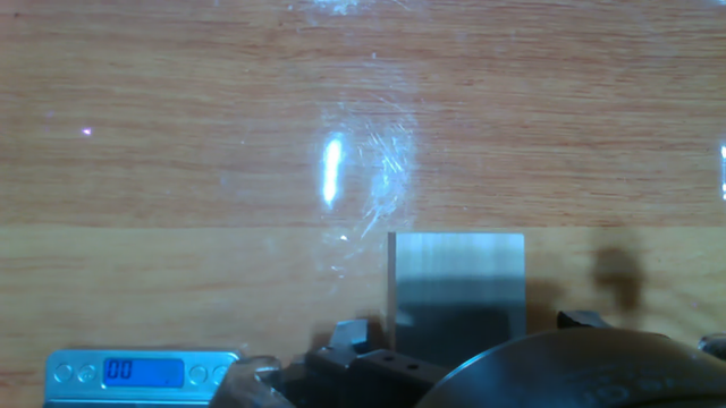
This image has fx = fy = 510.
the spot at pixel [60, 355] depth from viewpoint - 27.8 cm
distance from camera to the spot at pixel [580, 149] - 29.2 cm
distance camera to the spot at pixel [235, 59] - 29.5 cm
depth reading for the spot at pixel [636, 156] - 29.1 cm
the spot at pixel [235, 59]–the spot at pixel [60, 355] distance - 18.9 cm
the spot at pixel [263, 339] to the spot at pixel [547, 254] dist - 16.6 cm
